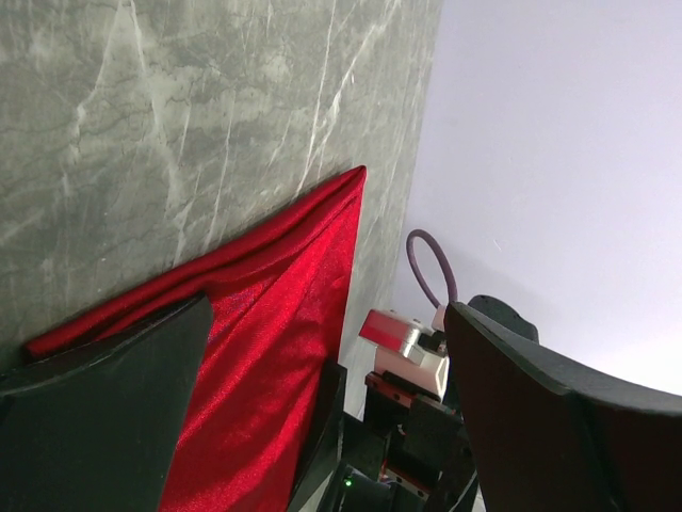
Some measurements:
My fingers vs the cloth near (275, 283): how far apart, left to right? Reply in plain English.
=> The horizontal offset in the image from the tool tip to the cloth is 1.0 in left.
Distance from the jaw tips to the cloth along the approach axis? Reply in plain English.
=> The fingertips would come level with the cloth after a forward move of 1.5 in.
